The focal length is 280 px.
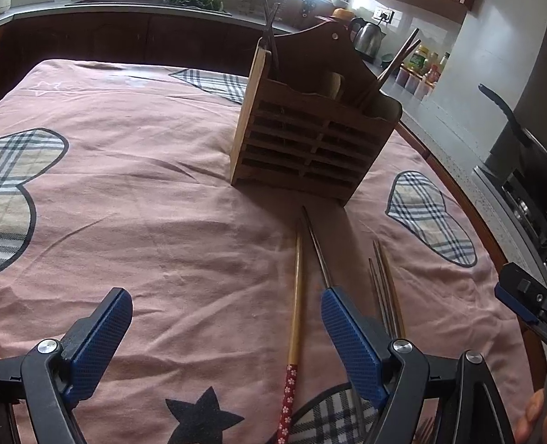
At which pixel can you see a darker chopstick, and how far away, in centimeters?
[315, 250], 25.9 centimeters

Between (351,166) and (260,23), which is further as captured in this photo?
(260,23)

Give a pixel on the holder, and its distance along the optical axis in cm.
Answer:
(310, 139), 25.7 cm

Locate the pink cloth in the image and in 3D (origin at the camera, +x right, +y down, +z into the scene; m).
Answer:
[128,207], at (-0.120, -0.012, 0.212)

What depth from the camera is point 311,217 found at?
11.41 inches

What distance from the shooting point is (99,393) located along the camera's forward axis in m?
0.114

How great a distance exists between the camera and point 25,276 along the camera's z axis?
0.439ft

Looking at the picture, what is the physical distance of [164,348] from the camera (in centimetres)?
15.1

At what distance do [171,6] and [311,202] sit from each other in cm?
126.3

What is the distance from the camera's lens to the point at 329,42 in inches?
9.58

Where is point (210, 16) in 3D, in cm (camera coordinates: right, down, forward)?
(-23.1, -89.2, 95.5)

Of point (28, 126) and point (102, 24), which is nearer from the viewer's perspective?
point (28, 126)

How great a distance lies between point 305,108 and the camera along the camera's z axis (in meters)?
0.233

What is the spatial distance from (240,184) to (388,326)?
0.201m

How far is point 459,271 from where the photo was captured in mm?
319

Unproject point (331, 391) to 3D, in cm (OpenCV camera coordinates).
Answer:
(4.6, 12.0, 17.1)

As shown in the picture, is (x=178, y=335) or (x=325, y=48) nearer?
(x=178, y=335)

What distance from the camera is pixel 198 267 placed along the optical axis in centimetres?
20.2

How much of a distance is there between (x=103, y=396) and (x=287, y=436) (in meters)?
0.112

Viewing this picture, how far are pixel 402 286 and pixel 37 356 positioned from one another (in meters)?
0.298
